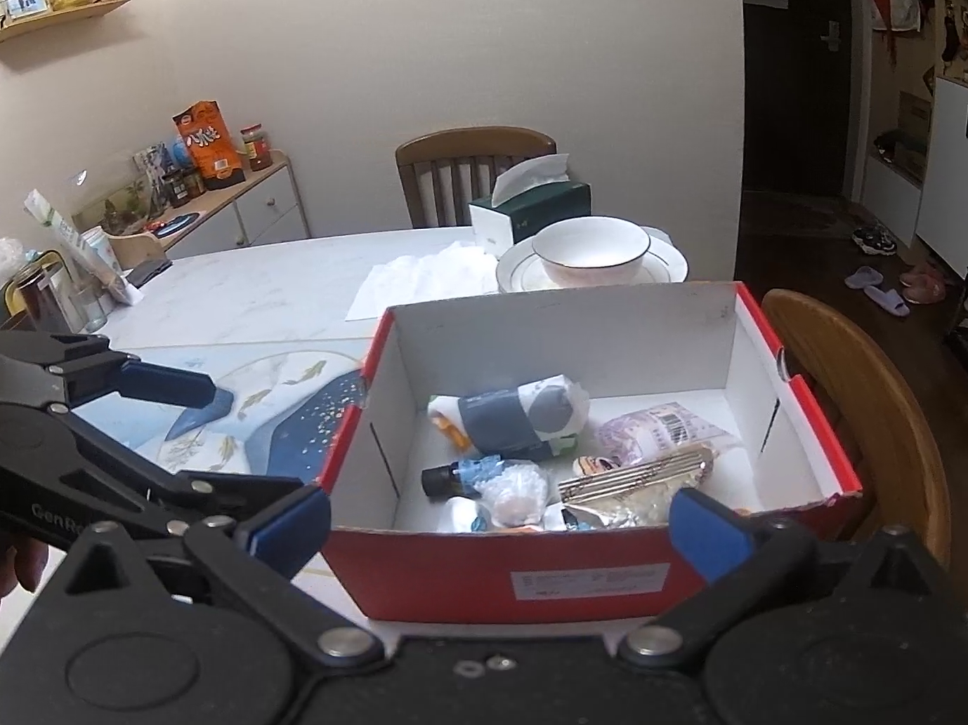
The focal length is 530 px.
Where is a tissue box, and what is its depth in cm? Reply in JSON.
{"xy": [500, 227], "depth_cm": 64.7}
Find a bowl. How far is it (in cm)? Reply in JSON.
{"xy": [586, 249], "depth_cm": 53.7}
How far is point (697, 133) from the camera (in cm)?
121.9
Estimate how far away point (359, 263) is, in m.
0.746
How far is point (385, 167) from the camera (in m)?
1.407
